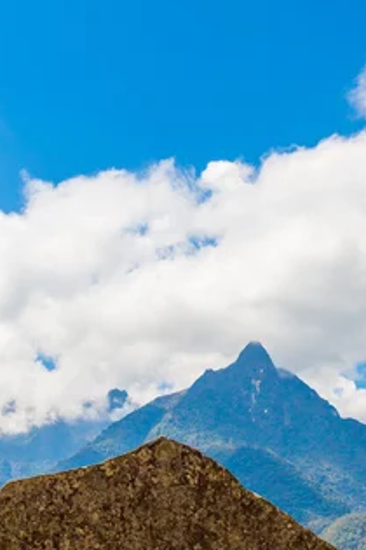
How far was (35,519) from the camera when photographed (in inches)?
323

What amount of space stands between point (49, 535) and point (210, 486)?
5.39 feet

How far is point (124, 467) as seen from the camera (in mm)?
8619

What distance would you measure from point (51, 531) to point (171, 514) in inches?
46.3

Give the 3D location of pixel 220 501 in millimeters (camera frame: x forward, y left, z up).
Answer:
(8590, -374, -2282)

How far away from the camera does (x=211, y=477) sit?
8.67 meters

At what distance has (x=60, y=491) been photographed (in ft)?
27.5

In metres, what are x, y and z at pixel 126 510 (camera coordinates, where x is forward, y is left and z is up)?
(8.40, 0.55, -2.32)

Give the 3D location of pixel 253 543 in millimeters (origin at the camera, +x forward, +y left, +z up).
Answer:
(8490, -696, -2668)

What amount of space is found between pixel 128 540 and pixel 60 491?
2.66 feet

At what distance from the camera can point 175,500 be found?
28.0 feet

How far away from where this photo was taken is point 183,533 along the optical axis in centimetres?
841

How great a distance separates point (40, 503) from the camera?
828cm

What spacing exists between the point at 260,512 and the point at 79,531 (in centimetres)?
181

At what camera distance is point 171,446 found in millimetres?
8790

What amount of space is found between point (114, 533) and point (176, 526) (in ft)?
2.03

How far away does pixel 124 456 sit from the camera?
8.63m
